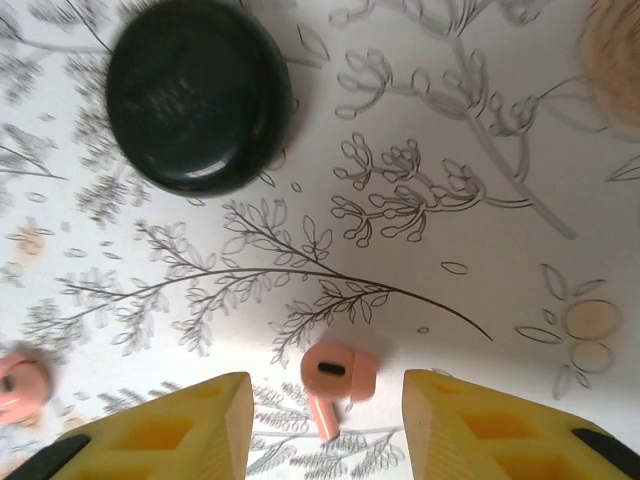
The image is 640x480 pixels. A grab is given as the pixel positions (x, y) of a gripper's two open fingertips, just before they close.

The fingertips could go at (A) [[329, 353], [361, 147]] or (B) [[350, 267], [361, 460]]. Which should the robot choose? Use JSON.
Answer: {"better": "B", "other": "finger_hits_object"}

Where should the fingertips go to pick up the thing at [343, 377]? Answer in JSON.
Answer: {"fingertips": [[330, 415], [355, 315]]}

